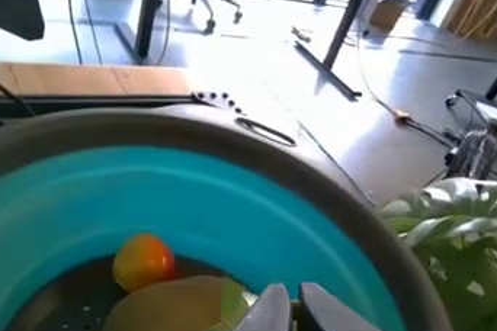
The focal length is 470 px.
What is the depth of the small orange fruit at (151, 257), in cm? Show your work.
True size ≈ 3.0 cm
Opposite edges: (113, 270), (172, 251)
Size in pixels = √((172 - 113)² + (270 - 251)²) = 62 px
Depth = focal length × true size / size in pixels = 470 × 3.0 / 62 = 22.7 cm
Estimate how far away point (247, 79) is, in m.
2.799
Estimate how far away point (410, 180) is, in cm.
247.9
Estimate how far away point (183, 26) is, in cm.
305.2
